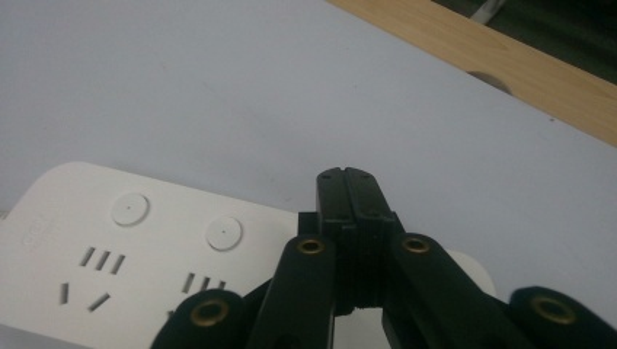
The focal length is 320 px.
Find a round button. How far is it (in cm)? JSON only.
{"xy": [131, 207], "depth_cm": 13.2}
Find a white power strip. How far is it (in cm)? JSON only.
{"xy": [121, 240], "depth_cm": 12.6}
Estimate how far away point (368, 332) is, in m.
0.110
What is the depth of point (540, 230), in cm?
17.6
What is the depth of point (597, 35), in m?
1.402
